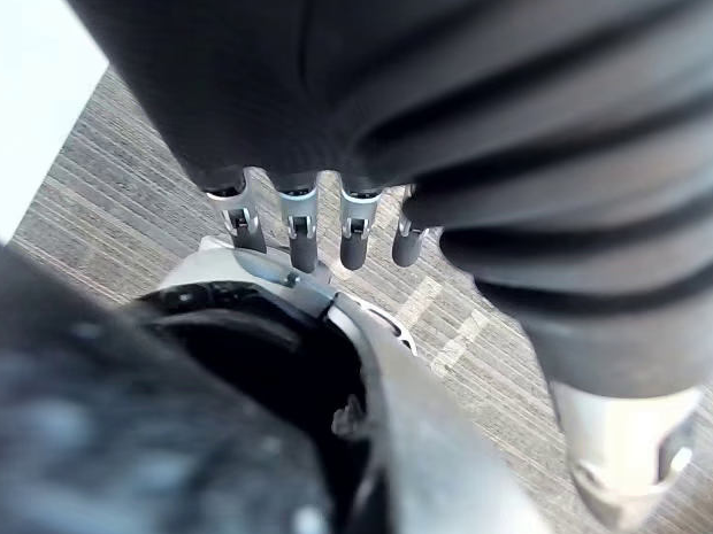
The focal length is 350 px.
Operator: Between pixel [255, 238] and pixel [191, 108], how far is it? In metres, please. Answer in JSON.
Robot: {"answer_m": 0.088}
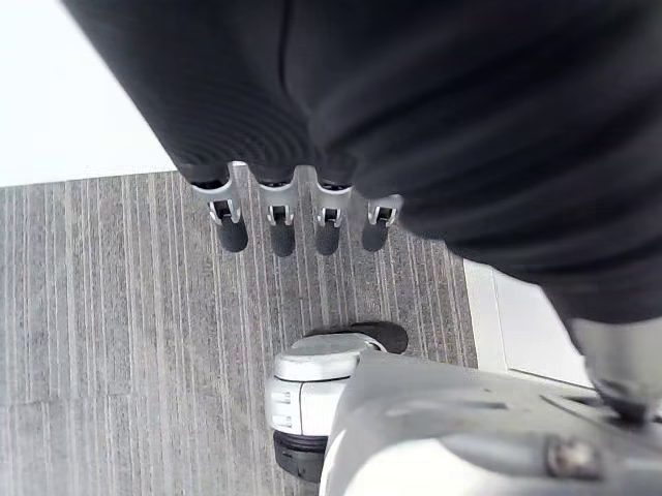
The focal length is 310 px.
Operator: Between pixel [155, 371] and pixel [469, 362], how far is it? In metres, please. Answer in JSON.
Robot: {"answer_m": 0.507}
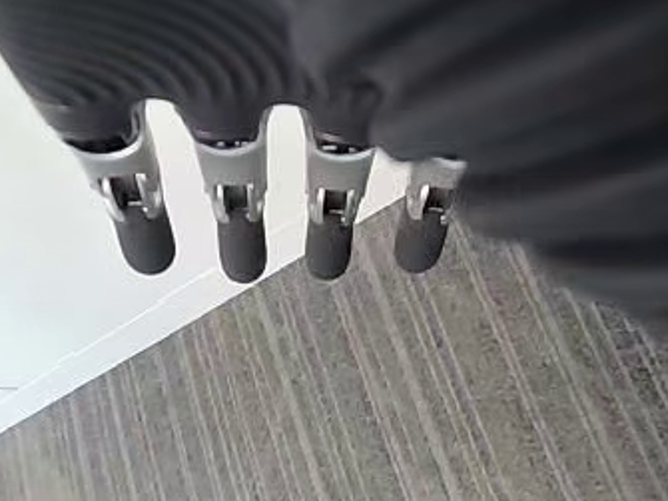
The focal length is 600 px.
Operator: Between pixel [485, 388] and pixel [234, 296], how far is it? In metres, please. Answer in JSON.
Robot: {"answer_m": 0.303}
